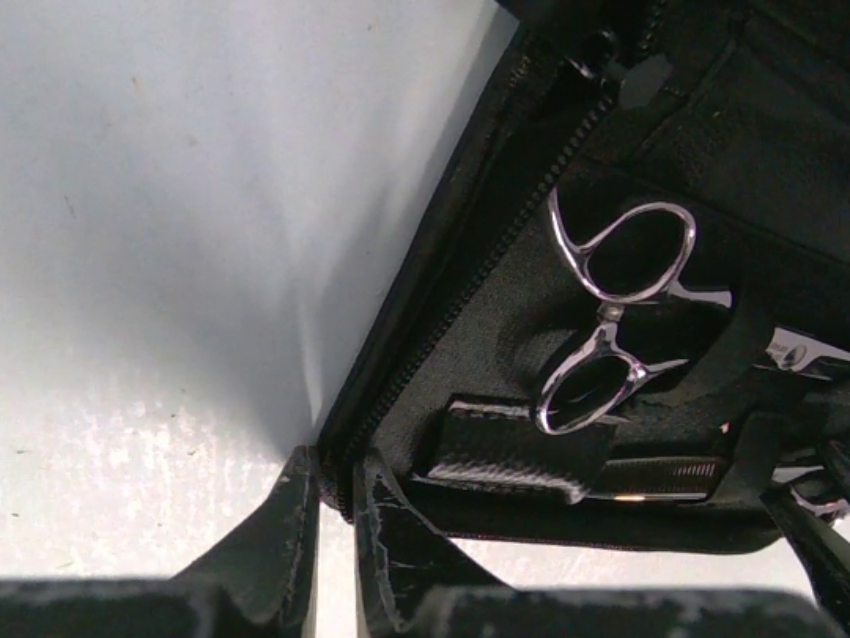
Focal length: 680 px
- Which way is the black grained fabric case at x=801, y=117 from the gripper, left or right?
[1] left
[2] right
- 2
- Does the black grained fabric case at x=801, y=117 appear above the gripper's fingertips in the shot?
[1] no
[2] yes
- 2
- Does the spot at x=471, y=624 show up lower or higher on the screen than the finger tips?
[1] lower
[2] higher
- 1
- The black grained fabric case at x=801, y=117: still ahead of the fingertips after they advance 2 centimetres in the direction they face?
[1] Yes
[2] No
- 1
